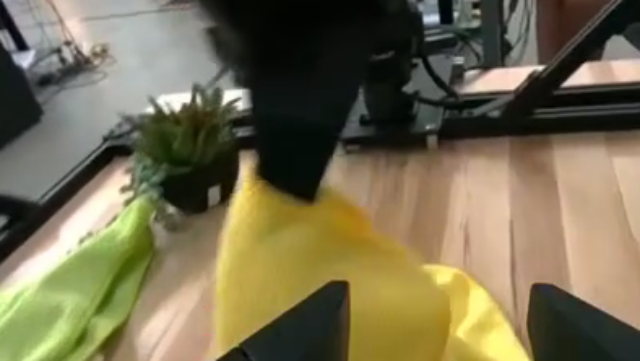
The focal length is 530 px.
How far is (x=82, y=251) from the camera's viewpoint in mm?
478

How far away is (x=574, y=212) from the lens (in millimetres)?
439

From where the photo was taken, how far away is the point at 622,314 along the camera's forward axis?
336 millimetres

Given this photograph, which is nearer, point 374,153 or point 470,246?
point 470,246

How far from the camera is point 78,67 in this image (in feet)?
14.44

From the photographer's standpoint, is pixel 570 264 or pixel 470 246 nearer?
pixel 570 264

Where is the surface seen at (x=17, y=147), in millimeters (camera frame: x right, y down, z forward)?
(-1713, -180, 3325)

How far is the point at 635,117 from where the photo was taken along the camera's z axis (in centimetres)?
52.2

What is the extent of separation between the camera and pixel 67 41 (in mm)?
4414

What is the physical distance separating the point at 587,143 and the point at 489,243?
0.19 meters

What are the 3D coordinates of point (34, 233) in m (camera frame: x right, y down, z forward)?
(-0.303, 0.059, 0.615)

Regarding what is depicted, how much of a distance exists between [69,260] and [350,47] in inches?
15.18

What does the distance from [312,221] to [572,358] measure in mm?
102

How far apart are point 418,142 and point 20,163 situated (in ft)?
9.99

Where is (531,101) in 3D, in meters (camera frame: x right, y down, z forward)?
(0.231, -0.087, 0.553)

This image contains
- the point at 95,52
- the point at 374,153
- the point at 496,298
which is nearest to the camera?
the point at 496,298

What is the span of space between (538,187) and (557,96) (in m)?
0.15

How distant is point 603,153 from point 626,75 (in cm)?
18.1

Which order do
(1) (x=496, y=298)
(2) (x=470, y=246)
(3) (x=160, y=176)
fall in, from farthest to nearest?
(3) (x=160, y=176), (2) (x=470, y=246), (1) (x=496, y=298)

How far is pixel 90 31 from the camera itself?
5135mm

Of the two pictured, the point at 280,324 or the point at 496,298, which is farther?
the point at 496,298

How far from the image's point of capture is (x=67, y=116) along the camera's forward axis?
3577 millimetres

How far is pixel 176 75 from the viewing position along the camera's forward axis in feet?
12.57
